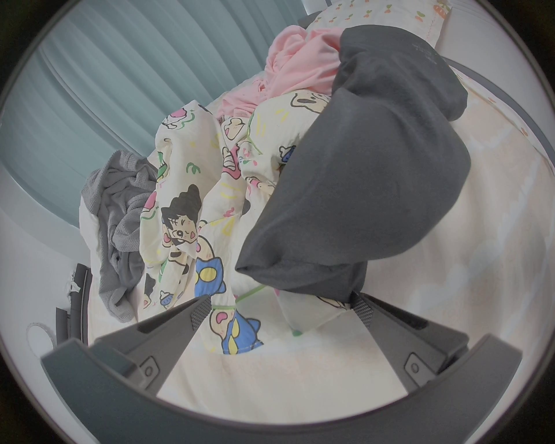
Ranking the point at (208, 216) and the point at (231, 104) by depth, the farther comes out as the point at (231, 104).
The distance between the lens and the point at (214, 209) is 12.4 cm.
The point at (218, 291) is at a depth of 11.7 cm.
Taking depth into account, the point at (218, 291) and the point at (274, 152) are 12.4 cm apart.
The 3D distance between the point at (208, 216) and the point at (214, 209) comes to 0.8 cm.
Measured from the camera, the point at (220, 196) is 12.5 cm away.
